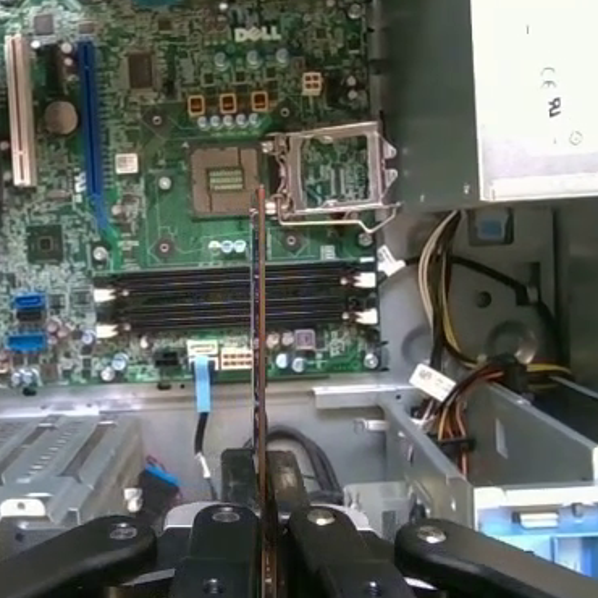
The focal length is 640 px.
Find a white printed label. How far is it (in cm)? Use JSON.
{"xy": [433, 383], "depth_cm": 35.2}
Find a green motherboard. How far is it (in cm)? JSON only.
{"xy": [160, 92], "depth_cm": 37.4}
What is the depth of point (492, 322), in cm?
38.1
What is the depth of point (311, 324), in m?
0.38
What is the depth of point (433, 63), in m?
0.28
